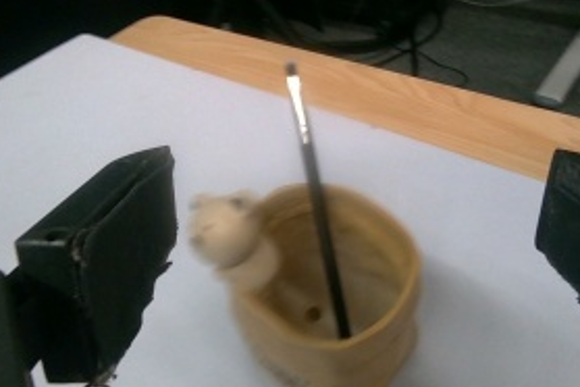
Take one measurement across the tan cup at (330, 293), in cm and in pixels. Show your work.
Physical span ≈ 6.6 cm
Endpoints: (233, 293), (418, 293)
Span in pixels = 418 - 233 = 185 px
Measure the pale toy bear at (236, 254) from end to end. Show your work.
Physical span ≈ 3.7 cm
Endpoints: (213, 196), (251, 290)
Span in pixels = √((251 - 213)² + (290 - 196)²) = 101 px
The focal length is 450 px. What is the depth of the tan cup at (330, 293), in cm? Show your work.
Distance = focal length × physical span / span in pixels = 450 × 6.6 / 185 = 16.1 cm
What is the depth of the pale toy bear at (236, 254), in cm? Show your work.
Distance = focal length × physical span / span in pixels = 450 × 3.7 / 101 = 16.5 cm
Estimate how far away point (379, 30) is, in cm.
159.7
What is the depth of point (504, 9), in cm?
170.6
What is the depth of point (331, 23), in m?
1.703
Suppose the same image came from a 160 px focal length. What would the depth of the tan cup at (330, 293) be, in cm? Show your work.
Distance = focal length × physical span / span in pixels = 160 × 6.6 / 185 = 5.7 cm
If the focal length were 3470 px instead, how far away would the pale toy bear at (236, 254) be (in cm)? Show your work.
Distance = focal length × physical span / span in pixels = 3470 × 3.7 / 101 = 127.1 cm
